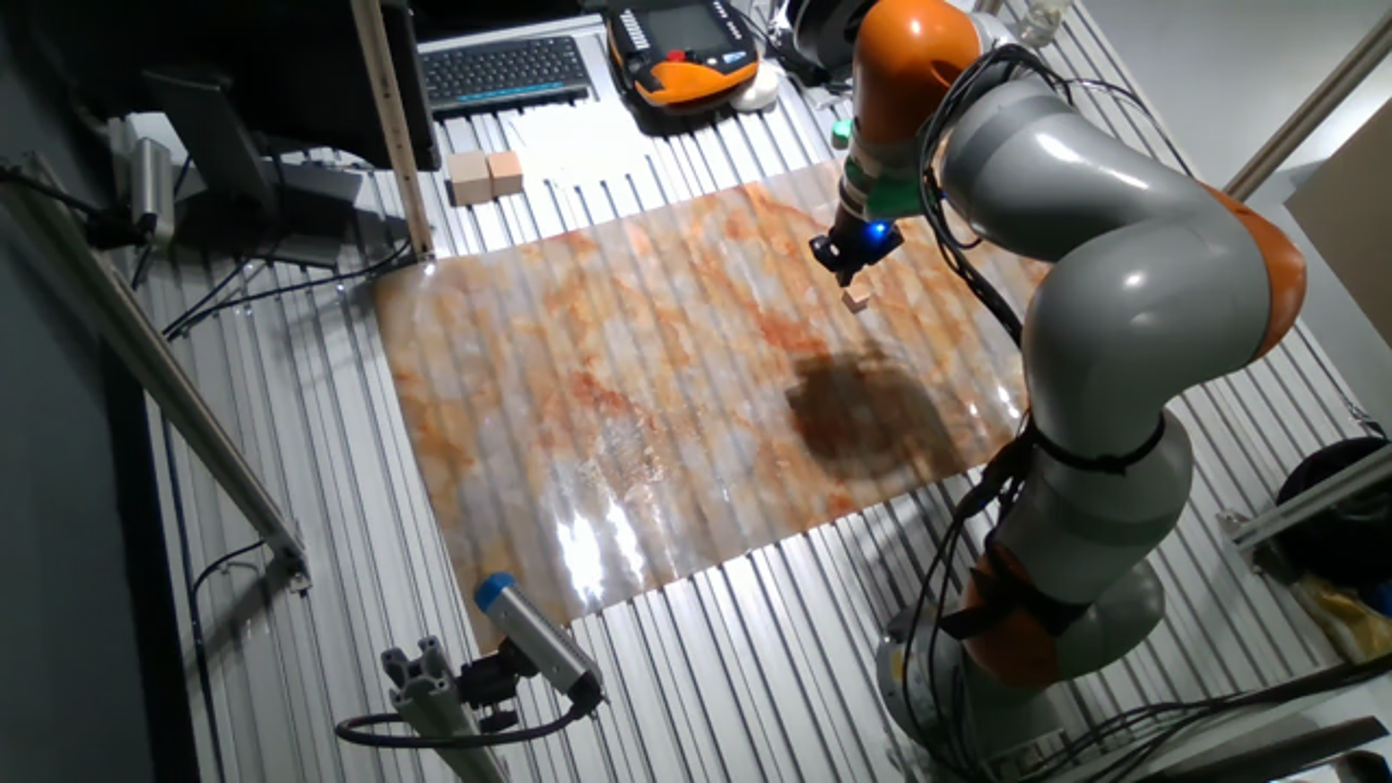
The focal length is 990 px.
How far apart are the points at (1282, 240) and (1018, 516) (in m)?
0.326
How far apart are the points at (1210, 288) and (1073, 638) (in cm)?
37.5
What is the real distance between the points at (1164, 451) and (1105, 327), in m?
0.158
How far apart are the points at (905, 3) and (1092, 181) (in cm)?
28.2
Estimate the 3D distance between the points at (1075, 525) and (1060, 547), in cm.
3.0
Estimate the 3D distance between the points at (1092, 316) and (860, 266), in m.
0.604
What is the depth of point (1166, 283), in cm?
71.1
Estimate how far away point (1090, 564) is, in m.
0.882
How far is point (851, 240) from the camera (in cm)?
125.3
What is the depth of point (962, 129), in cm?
89.2
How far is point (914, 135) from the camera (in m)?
1.041
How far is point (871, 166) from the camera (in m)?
1.111
